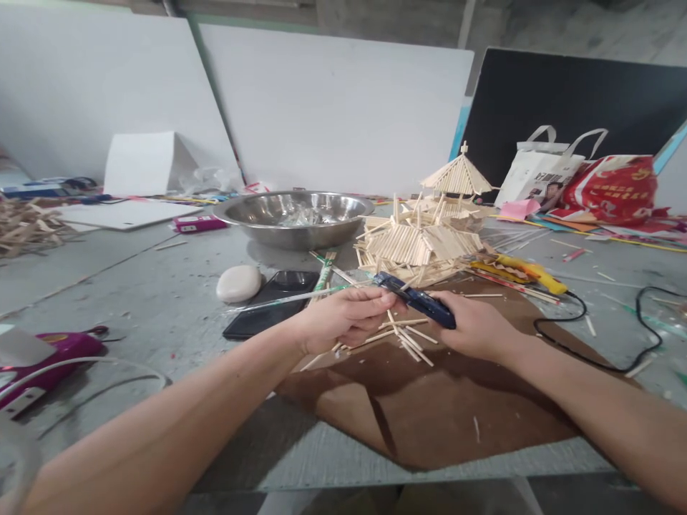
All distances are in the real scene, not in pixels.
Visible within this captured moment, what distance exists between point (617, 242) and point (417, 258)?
2.339 ft

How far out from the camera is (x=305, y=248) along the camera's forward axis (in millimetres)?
524

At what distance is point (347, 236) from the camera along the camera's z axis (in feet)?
1.696

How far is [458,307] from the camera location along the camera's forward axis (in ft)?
0.721

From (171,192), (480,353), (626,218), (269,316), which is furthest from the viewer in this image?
(171,192)

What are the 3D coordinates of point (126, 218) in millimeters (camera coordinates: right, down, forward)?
(-530, -130, 700)

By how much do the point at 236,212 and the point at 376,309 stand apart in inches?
17.37

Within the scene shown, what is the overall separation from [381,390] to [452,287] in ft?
0.795

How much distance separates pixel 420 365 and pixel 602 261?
0.584 m

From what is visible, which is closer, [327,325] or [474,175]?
[327,325]

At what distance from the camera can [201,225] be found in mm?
641

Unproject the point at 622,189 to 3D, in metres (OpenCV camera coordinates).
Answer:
(0.857, -0.283, 0.537)

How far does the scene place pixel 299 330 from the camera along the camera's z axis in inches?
8.30

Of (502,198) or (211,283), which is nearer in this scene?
(211,283)

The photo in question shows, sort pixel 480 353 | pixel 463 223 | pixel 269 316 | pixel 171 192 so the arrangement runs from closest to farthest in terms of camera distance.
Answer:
pixel 480 353, pixel 269 316, pixel 463 223, pixel 171 192

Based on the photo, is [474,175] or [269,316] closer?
[269,316]

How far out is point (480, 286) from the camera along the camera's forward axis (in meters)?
0.379

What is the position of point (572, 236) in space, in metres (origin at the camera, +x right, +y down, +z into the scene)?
(0.687, -0.085, 0.558)

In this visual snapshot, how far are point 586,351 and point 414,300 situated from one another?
0.273 m

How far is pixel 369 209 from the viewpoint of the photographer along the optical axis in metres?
0.517

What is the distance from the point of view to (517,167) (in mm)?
713

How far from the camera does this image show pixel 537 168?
2.136 ft

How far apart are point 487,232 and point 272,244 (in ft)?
1.915
